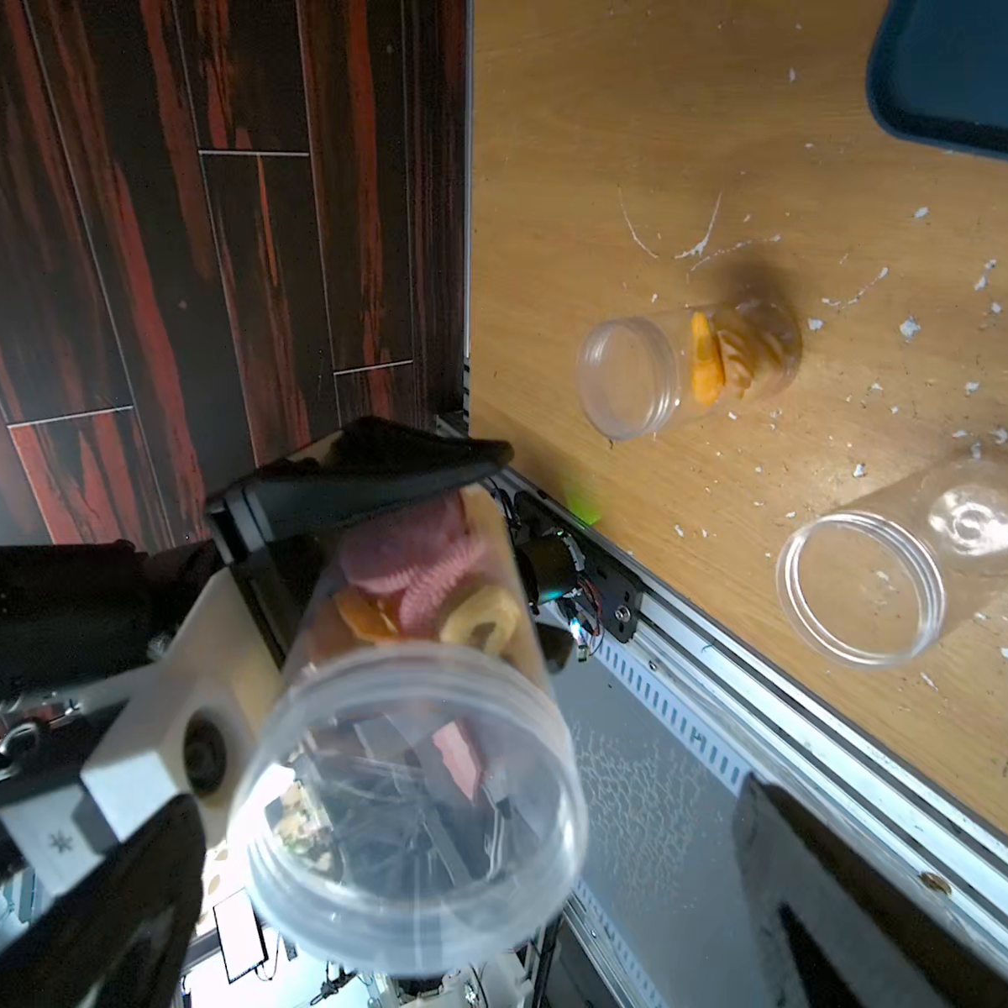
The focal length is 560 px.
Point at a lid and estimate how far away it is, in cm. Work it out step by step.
Location: (412, 816)
Edges: (242, 848), (575, 770)
Apparent size = sqrt((575 - 242)^2 + (848 - 770)^2) = 342 px
Physical size ≈ 6.0 cm
Distance from the camera = focal length * physical size / apparent size = 560 * 6.0 / 342 = 9.8 cm
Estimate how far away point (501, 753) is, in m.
0.10
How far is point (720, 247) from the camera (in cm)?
38.3
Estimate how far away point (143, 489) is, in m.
0.66
